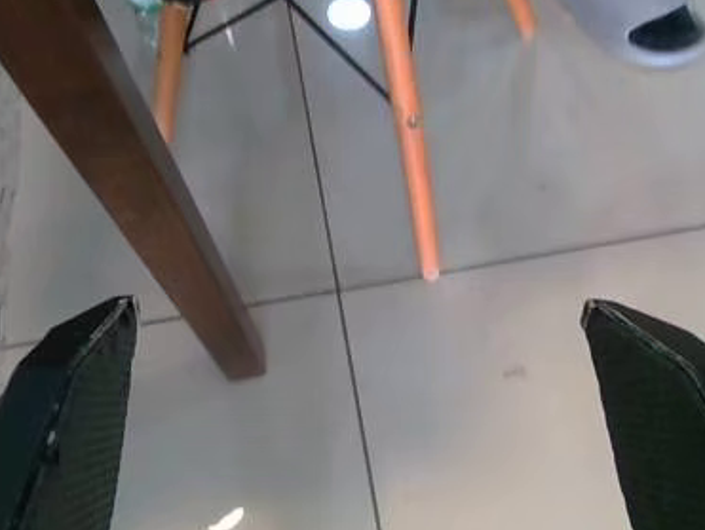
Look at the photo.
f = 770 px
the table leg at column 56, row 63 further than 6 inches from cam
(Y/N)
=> Y
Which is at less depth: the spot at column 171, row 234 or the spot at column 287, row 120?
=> The spot at column 171, row 234
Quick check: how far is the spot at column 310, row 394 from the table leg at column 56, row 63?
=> 20.0 inches
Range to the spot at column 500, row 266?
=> 32.6 inches
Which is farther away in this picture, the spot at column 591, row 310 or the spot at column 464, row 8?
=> The spot at column 464, row 8
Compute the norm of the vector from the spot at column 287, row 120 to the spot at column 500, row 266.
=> 11.8 inches
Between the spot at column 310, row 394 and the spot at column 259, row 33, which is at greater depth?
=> The spot at column 259, row 33
